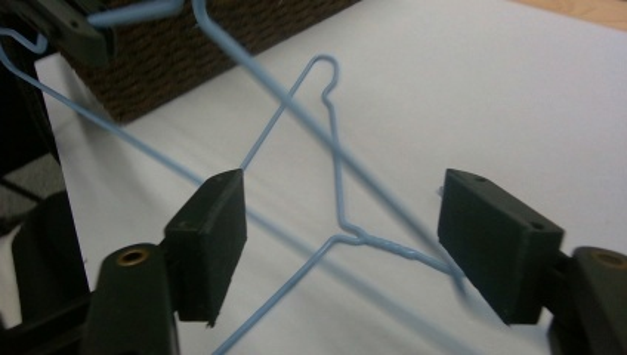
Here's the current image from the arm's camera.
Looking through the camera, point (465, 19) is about 35.7 centimetres away.
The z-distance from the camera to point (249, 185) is 26.6 centimetres.
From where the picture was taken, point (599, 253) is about 6.6 centimetres away.
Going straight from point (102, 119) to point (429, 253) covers 35.9 centimetres.
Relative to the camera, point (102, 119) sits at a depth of 35.3 centimetres.
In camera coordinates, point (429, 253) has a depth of 20.6 centimetres.
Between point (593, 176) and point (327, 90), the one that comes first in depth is point (593, 176).
